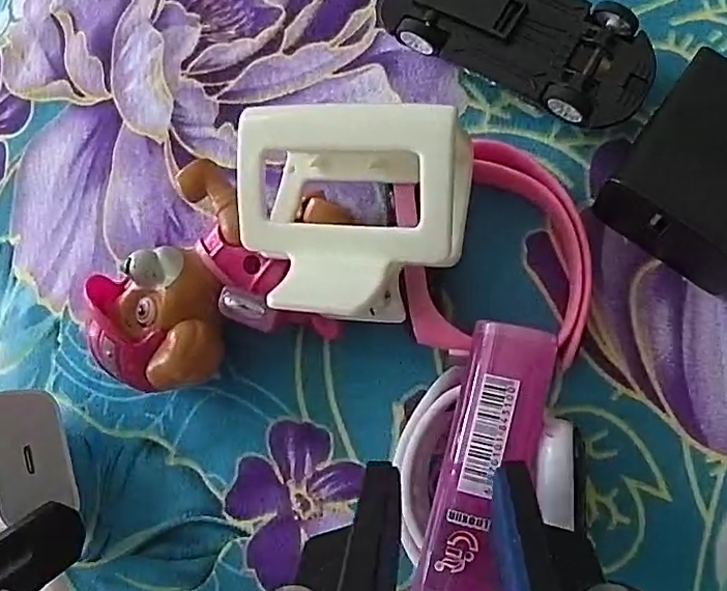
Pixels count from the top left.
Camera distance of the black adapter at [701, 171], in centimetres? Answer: 13.3 centimetres
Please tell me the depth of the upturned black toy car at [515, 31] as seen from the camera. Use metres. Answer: 0.154 metres
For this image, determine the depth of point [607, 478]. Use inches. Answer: 6.0 inches
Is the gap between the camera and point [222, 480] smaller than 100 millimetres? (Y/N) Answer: N
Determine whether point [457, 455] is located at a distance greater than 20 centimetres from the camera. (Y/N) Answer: N
